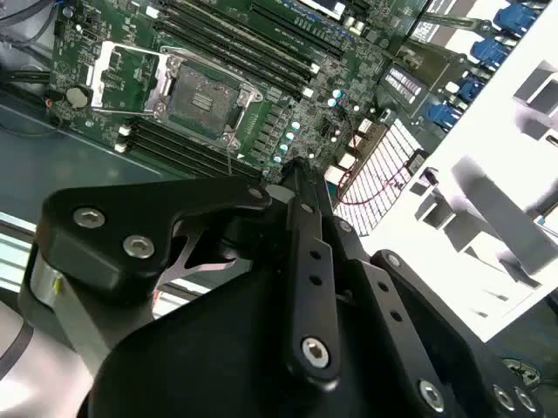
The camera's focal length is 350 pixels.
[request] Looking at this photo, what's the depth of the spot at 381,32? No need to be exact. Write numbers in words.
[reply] thirty centimetres
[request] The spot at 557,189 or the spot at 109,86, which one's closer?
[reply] the spot at 109,86
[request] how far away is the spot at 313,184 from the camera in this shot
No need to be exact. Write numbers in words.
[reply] fifteen centimetres
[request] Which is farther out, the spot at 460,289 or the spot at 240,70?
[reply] the spot at 460,289
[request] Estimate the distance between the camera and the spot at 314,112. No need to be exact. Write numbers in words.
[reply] thirty-four centimetres
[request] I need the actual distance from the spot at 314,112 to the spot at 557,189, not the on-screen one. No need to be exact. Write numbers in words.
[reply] thirty centimetres
